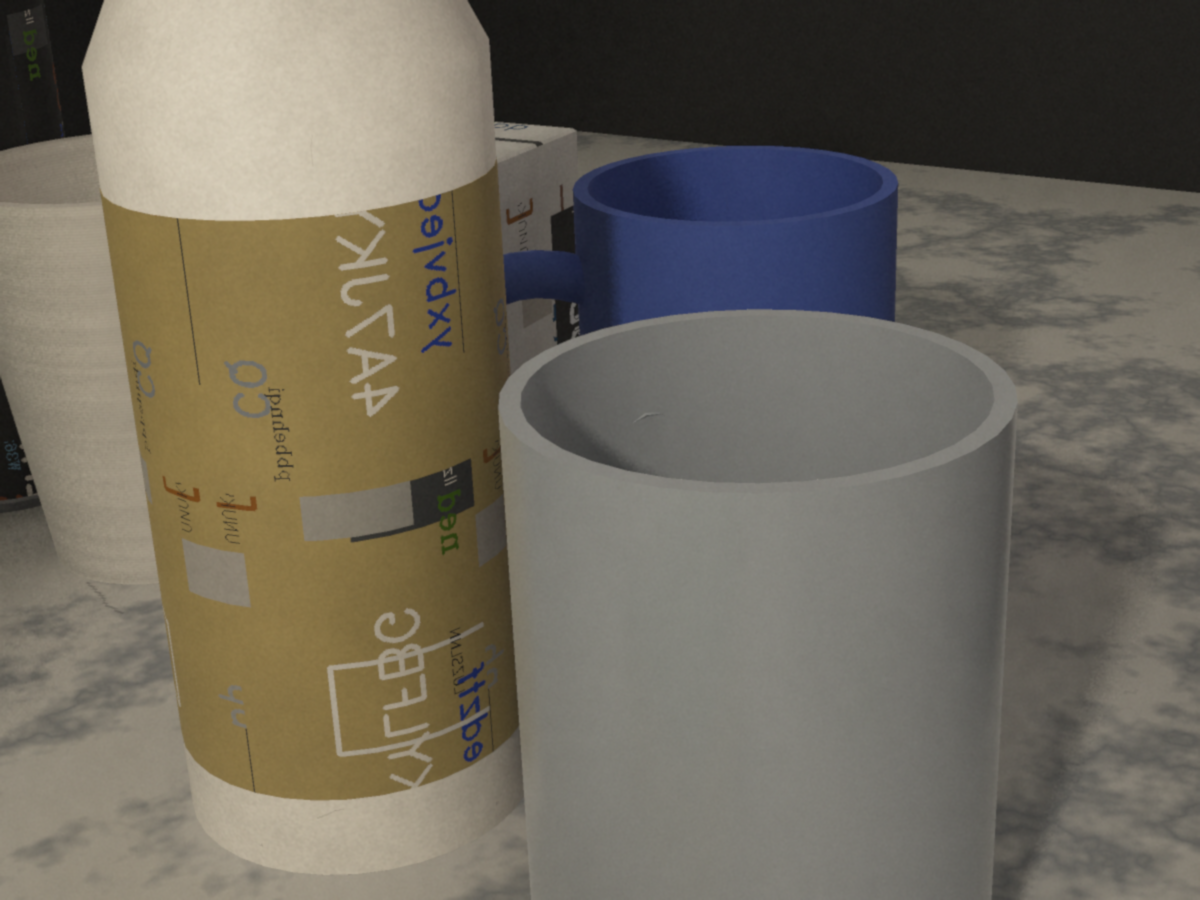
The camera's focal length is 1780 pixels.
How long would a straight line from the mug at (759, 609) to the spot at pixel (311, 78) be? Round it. 0.10 m
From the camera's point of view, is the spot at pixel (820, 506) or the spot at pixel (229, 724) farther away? The spot at pixel (229, 724)
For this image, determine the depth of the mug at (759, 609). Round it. 0.22 m
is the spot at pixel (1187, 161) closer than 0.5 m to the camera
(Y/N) N
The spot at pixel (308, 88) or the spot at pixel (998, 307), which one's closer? The spot at pixel (308, 88)
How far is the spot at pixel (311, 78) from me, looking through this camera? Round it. 0.25 m
